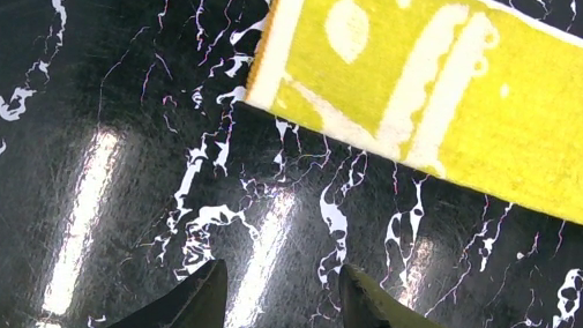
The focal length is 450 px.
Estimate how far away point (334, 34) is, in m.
0.280
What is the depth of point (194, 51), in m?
0.274
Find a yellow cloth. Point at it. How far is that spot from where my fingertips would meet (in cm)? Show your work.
Where the fingertips would meet: pixel (283, 274), depth: about 14.9 cm
Yellow cloth: pixel (388, 58), depth: about 28.9 cm
Ahead = object depth - fingertip depth = 28.9 - 14.9 = 14.0 cm
Right of the fingertips: about 6.6 cm
Down from the fingertips: about -12.1 cm
Total distance = sqrt(ahead^2 + right^2 + down^2) = sqrt(14.0^2 + 6.6^2 + (-12.1)^2) = 19.6 cm
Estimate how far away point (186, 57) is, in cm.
27.4
